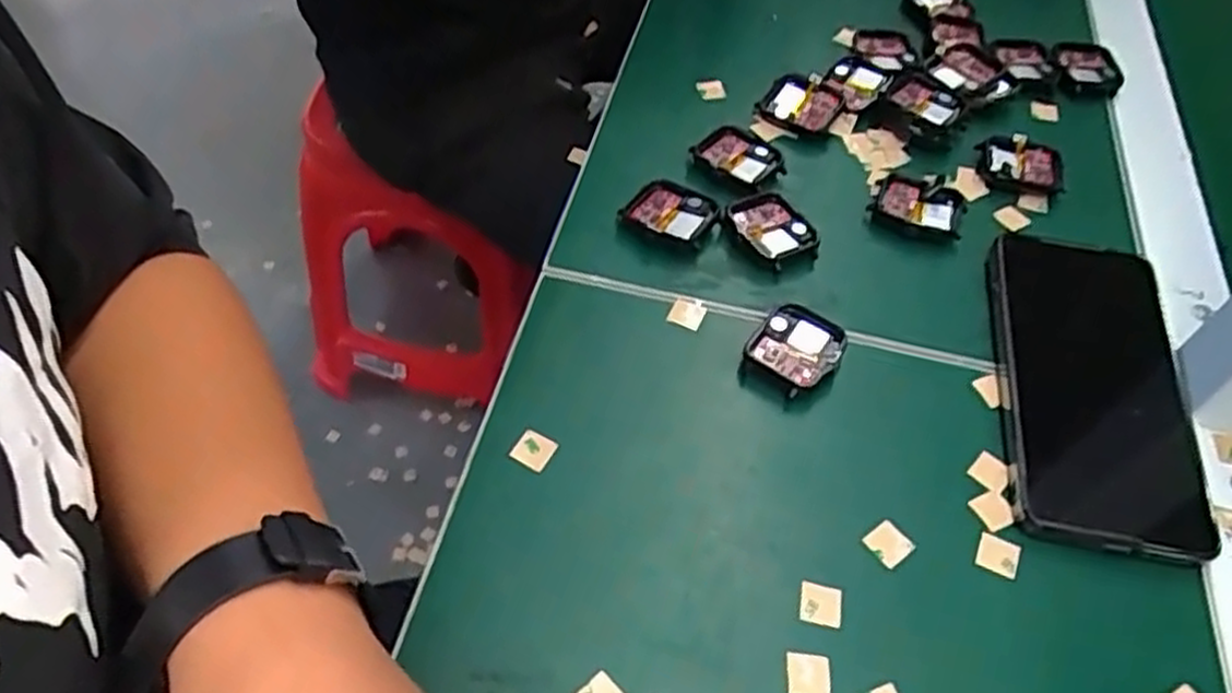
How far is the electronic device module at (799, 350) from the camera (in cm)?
38.9
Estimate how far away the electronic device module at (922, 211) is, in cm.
45.1
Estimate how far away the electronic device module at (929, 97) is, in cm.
48.9
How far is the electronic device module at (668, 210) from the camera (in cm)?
43.6
